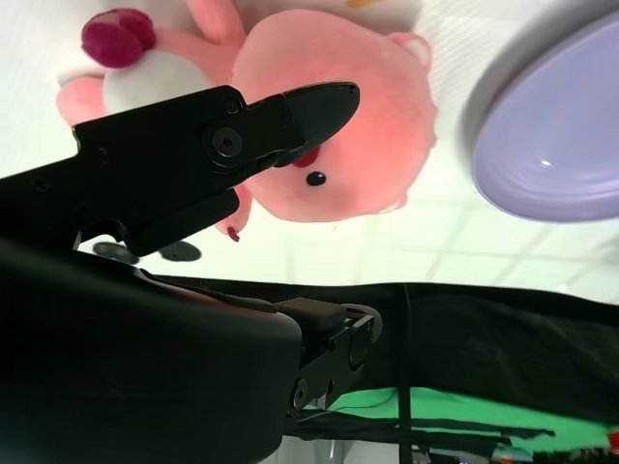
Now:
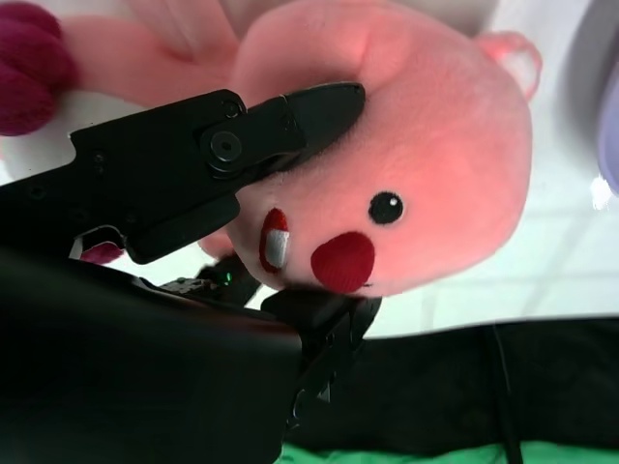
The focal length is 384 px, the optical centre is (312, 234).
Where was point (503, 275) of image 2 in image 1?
[414, 245]
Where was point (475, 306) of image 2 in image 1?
[392, 267]
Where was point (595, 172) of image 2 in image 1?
[477, 180]
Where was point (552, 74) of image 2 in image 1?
[455, 115]
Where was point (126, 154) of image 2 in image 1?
on the gripper
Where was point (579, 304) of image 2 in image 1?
[463, 275]
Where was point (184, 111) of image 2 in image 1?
on the gripper
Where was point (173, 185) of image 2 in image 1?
on the gripper
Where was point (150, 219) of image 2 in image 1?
on the gripper
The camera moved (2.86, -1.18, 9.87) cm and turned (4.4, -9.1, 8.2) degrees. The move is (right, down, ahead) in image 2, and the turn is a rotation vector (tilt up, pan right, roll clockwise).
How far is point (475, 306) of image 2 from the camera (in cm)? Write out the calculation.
Match in image 1: (392, 267)
Lens distortion: small
Corrected for the turn = (392, 267) rotated by (-4.4, 9.1, -8.2) degrees = (466, 282)
Shift in y = 282 - 306 = -24 px
Pixels from centre = 282 - 234 = 48 px
Depth = (focal length × move down - pixels from centre × move ahead) / shift = (384 × (-1.18) - 48 × 9.87) / (-24) = (-453.12 - 473.76) / (-24) = -926.88 / (-24) = 38.6 cm
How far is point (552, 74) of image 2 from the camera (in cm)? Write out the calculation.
Match in image 1: (455, 115)
Lens distortion: small
Corrected for the turn = (455, 115) rotated by (-4.4, 9.1, -8.2) degrees = (507, 115)
Shift in x = 507 - 552 = -45 px
Pixels from centre = 507 - 312 = 195 px
Depth = (focal length × move right - pixels from centre × move ahead) / shift = (384 × 2.86 - 195 × 9.87) / (-45) = (1098.24 - 1924.65) / (-45) = -826.41 / (-45) = 18.4 cm
